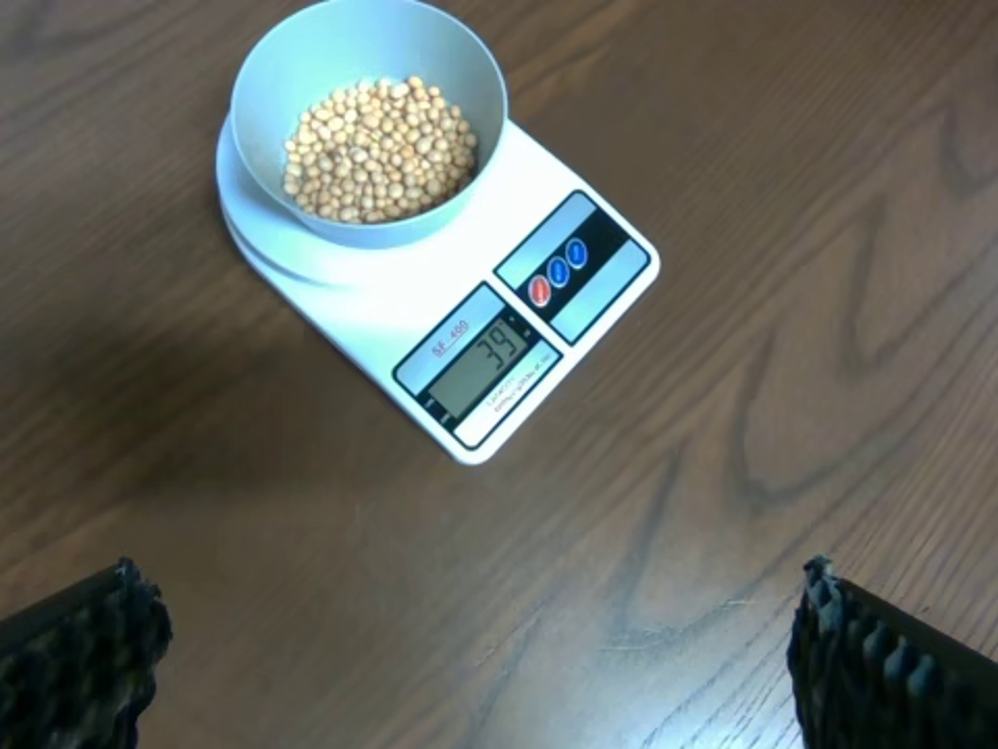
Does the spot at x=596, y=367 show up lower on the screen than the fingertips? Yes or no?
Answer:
No.
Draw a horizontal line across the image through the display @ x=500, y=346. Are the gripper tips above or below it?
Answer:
The gripper tips appear below the display @ x=500, y=346 in the image.
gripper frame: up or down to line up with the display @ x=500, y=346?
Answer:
It's down.
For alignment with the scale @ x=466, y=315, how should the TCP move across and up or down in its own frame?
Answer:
It's 0.3 inches left and 1.9 inches down in the gripper's frame.
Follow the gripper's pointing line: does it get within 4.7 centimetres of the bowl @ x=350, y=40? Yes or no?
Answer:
No
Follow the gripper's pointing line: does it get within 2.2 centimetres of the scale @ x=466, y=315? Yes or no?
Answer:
No
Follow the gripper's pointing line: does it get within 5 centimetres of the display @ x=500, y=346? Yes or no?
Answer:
No
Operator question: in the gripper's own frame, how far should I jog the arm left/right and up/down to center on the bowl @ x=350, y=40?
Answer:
In gripper coordinates, pointing the fingers straight at the bowl @ x=350, y=40 calls for a shift of 2.5 inches left and 2.9 inches up.
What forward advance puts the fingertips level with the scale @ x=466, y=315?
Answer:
The scale @ x=466, y=315: 9.6 inches.
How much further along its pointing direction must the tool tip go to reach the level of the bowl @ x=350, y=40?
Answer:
That'd be 11.4 inches.
